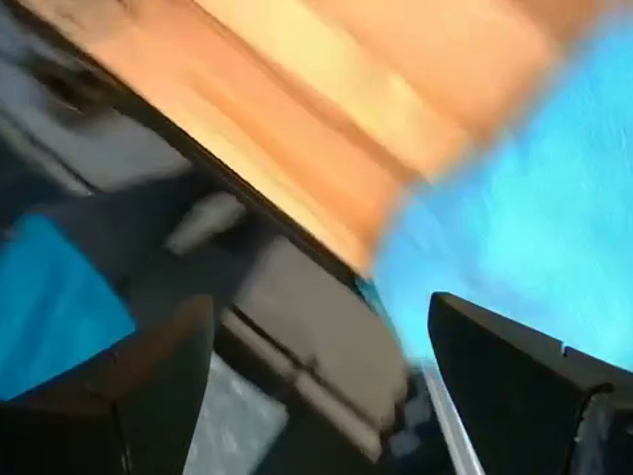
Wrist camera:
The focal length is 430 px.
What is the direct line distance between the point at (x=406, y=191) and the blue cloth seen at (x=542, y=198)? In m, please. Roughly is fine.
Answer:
About 0.07 m.
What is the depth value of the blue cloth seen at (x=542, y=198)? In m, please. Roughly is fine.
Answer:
Looks like 0.22 m.
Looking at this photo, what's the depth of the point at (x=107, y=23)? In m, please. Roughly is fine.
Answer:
Close to 0.31 m.
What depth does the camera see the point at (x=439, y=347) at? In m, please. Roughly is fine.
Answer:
About 0.10 m from the camera.
